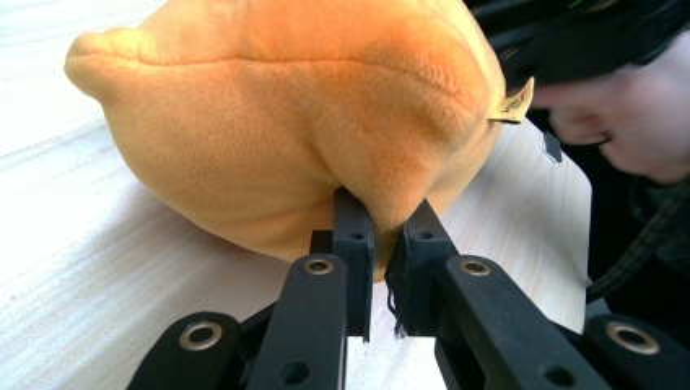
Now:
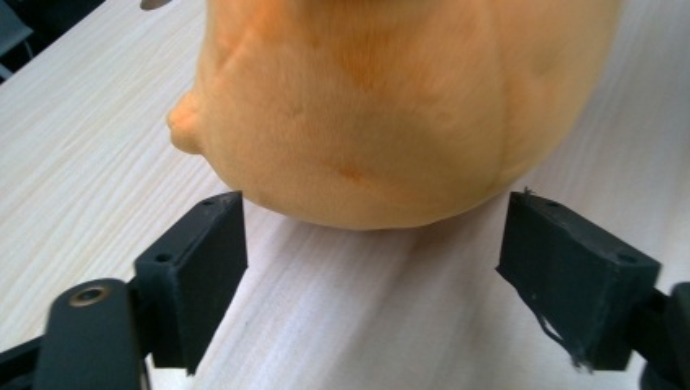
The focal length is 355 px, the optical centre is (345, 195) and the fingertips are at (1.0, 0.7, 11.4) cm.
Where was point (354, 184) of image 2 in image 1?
[273, 197]
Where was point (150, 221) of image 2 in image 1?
out of view
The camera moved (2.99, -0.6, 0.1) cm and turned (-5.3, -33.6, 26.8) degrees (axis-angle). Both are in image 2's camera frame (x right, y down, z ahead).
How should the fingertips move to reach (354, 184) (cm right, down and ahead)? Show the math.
Match in image 1: (273, 197)
Lens distortion: small
Without the rotation = (273, 197) rotated by (5.3, 33.6, -26.8) degrees = (483, 147)
Parallax in x = 483 − 354 = 129 px
Pixels from centre = 483 − 345 = 138 px
Depth = (focal length × move right − pixels from centre × move ahead) / parallax = (355 × 2.99 − 138 × 0.1) / 129 = (1061.45 − 13.8) / 129 = 1047.65 / 129 = 8.1 cm
Right of the camera = (x − centre x) × depth / focal length = (354 − 345) × 8.1 / 355 = 0.2 cm
Down from the camera = (y − centre y) × depth / focal length = (184 − 195) × 8.1 / 355 = -0.3 cm
From the fingertips = (right, down, depth) − fingertips = (0.2, -0.3, 8.1) − (1.0, 0.7, 11.4) = (-0.8, -1.0, -3.3) cm
Is that point where the fingertips would close? no
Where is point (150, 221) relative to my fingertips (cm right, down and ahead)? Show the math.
Match in image 1: out of view, so can't triangulate
Depth ≈ 18.9 cm
Right of the camera = (x − centre x) × depth / focal length = (150 − 345) × 18.9 / 355 = -10.4 cm
Down from the camera = (y − centre y) × depth / focal length = (221 − 195) × 18.9 / 355 = 1.4 cm
From the fingertips = (right, down, depth) − fingertips = (-10.4, 1.4, 18.9) − (1.0, 0.7, 11.4) = (-11.4, 0.7, 7.5) cm
Is that point where the fingertips would close? no
